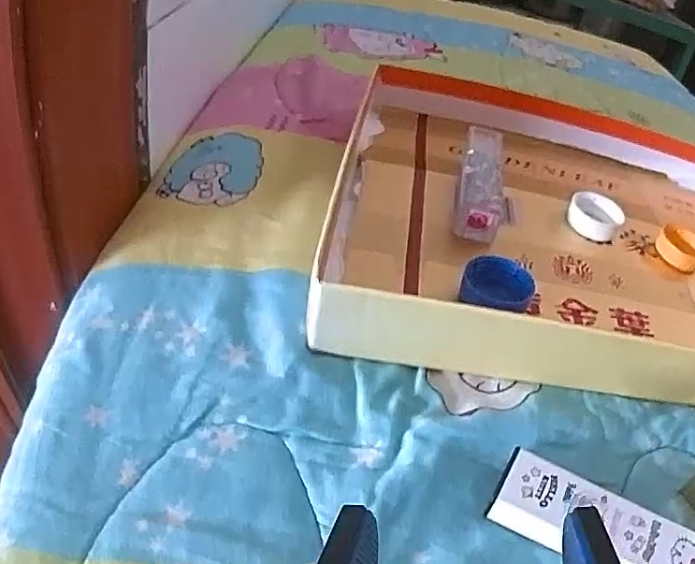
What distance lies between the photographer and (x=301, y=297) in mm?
230

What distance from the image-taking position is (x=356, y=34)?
52.2 cm

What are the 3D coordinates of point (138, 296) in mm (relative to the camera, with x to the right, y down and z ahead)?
(-85, 4, 224)

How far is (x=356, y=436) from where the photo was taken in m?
0.184

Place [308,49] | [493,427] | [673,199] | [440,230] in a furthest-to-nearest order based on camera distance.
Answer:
[308,49], [673,199], [440,230], [493,427]

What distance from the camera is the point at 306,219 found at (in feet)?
0.896

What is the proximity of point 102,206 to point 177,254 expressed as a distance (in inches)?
2.00

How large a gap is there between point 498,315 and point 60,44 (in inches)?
7.63

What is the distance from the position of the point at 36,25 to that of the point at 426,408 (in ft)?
0.657

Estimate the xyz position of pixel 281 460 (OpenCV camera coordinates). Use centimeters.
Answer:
(-2.2, 5.5, 17.5)

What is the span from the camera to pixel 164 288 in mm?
230

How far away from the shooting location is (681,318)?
248mm

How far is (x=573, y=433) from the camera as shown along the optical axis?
19.0 cm

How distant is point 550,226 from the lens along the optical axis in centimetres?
28.5

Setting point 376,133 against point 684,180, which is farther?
point 684,180

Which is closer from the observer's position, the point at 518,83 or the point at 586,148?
the point at 586,148

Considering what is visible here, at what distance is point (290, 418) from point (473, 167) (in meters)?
0.159

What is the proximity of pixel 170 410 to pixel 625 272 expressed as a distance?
220 mm

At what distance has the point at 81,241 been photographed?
0.800ft

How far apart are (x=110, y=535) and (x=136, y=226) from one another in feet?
0.499

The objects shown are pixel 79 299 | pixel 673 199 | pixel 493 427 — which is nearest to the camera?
pixel 493 427

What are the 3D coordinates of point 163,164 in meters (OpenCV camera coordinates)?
(-0.106, -0.068, 0.315)

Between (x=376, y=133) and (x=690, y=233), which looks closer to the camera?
(x=690, y=233)
